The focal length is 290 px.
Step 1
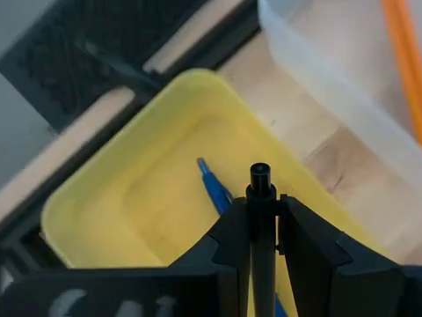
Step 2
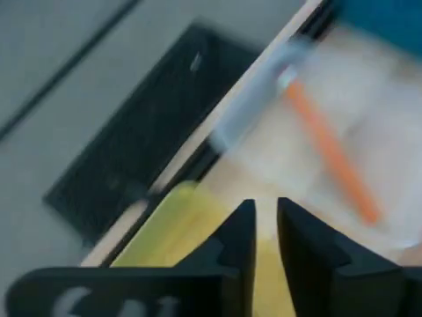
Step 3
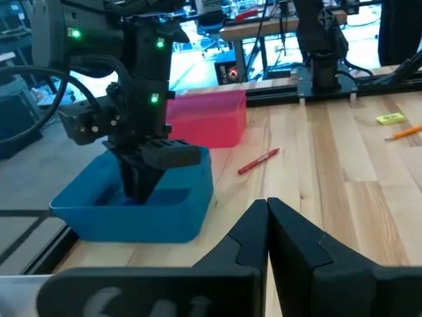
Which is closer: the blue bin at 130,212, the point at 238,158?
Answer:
blue bin at 130,212
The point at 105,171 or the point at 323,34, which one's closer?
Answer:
point at 105,171
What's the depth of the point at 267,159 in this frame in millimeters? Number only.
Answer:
462
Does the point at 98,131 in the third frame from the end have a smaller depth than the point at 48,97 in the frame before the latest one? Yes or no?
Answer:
Yes
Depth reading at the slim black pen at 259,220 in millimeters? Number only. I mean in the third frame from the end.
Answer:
96
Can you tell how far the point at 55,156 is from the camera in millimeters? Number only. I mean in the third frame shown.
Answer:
2612
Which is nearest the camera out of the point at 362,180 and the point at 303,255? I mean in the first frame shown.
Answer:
point at 303,255
